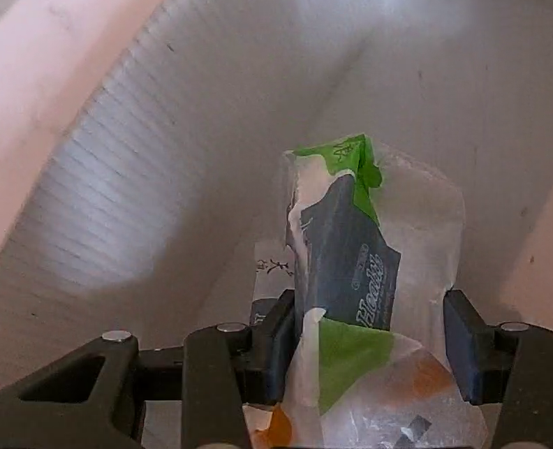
The large white corrugated box near (x=167, y=102) is how far from the camera? I need it in inches.
6.0
What depth does the camera see the spot at pixel (x=355, y=232) at? I need it in inches.
5.5
Estimate depth: the spot at pixel (x=420, y=404). I need it in inches.
4.7
Estimate the camera's range to the spot at pixel (x=479, y=130). I need it in inches.
7.8
Report the point-to-point distance between the large white corrugated box near (x=167, y=102) and the spot at pixel (x=420, y=404). I need it in inches.
4.3
